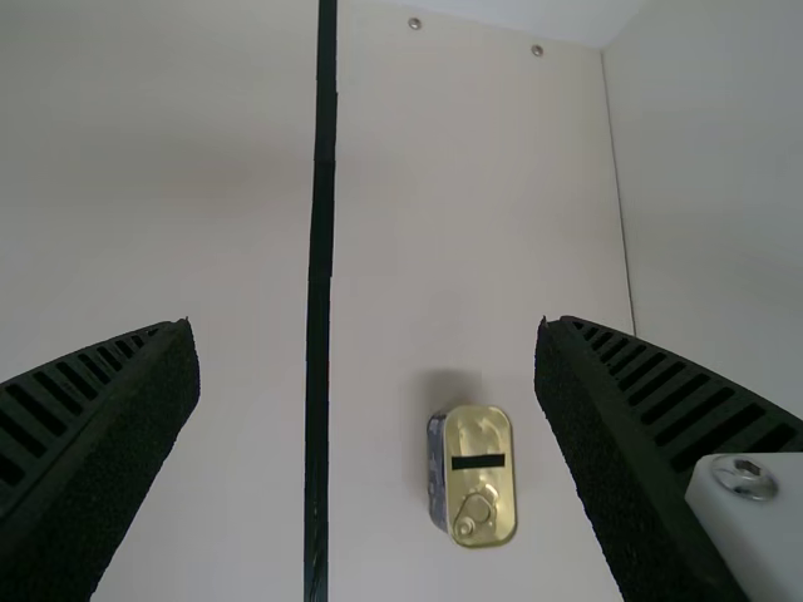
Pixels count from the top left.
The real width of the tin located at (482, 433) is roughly 66 millimetres.
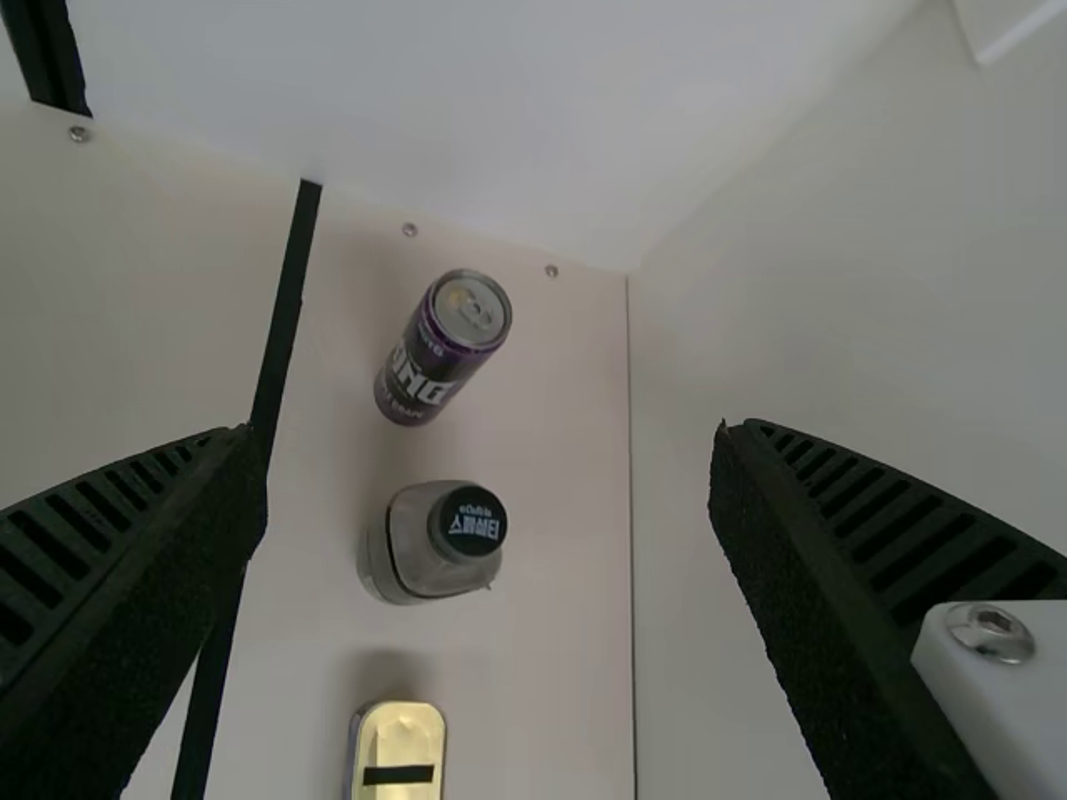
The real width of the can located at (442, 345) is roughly 53 millimetres.
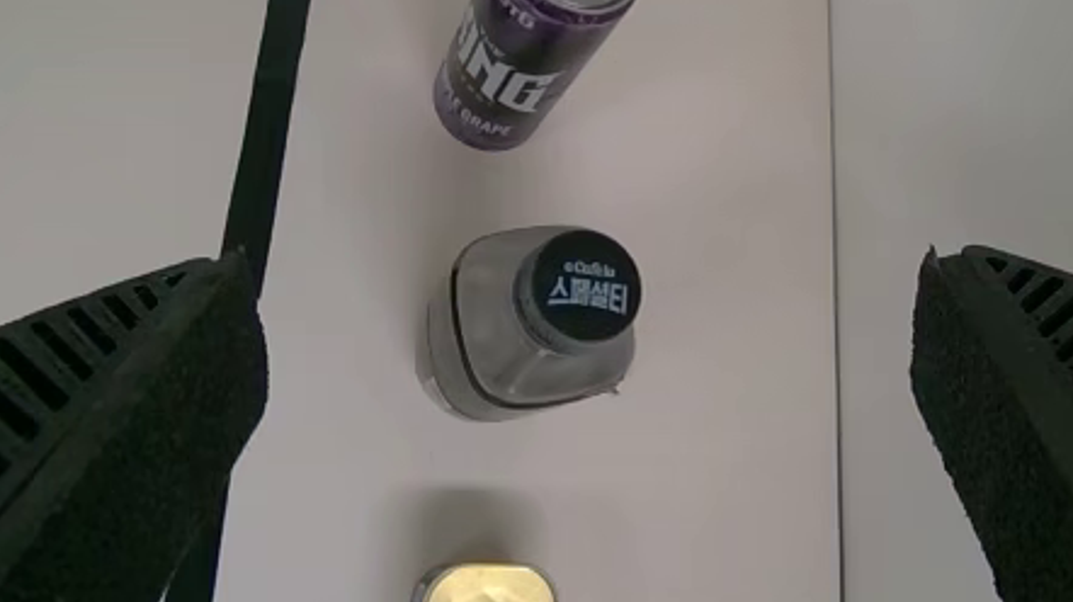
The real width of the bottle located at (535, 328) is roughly 66 millimetres.
